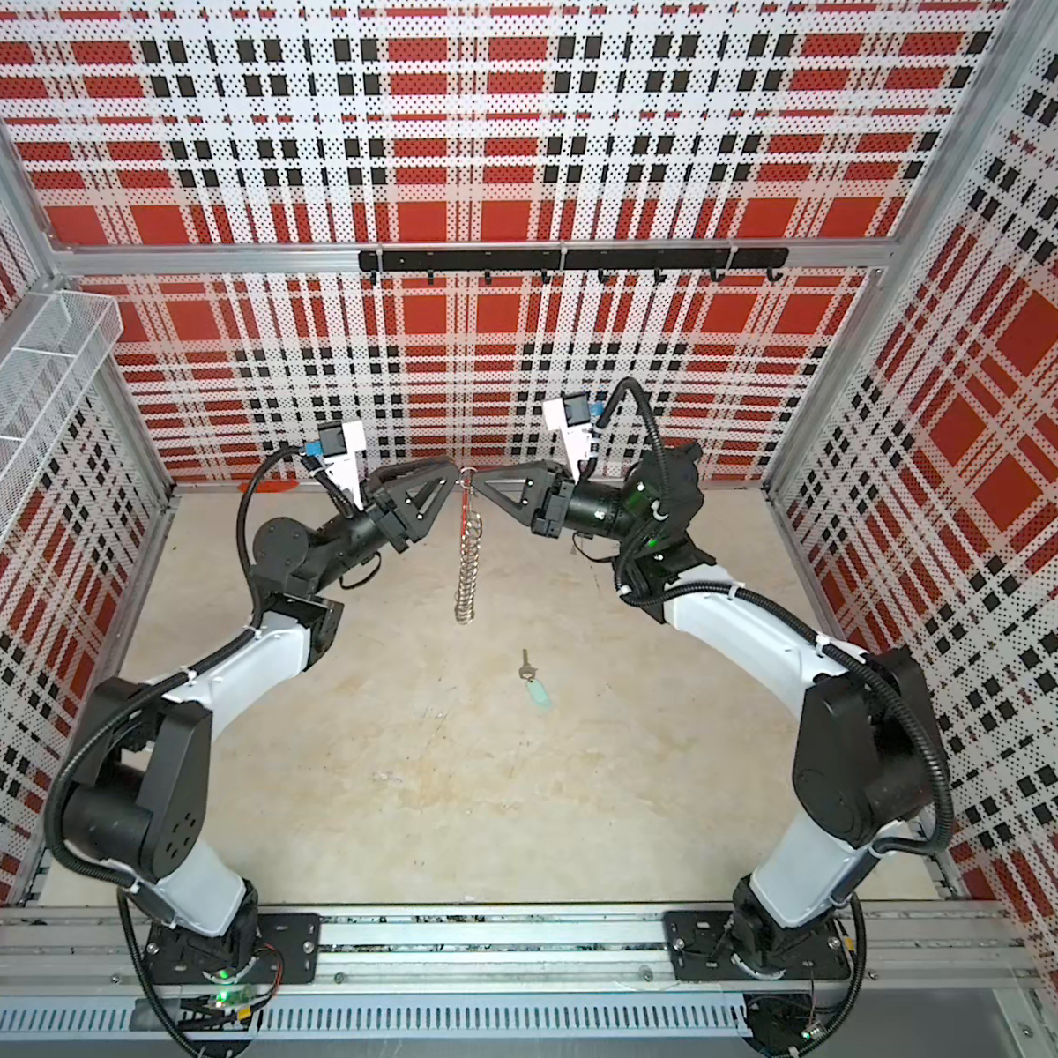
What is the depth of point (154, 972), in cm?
73.0
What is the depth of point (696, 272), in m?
0.96
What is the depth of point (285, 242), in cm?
91.8
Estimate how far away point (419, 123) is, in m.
0.81
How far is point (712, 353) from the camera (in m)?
1.08
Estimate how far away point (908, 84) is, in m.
0.78
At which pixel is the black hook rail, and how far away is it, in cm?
(430, 261), 90.6 cm
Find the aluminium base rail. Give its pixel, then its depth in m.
(391, 982), 0.736 m
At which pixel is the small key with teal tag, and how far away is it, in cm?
(527, 671), 99.6 cm
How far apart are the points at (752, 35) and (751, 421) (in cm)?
61.1
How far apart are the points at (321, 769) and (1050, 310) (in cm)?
102.7
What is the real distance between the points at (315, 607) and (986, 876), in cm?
88.6
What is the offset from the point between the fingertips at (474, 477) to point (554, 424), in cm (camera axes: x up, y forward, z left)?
5.1, -3.8, -8.1
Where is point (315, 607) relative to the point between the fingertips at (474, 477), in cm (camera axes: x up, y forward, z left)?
-14.0, -2.4, 17.1
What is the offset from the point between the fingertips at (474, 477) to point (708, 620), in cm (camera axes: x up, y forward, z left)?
-14.5, -10.7, -21.3
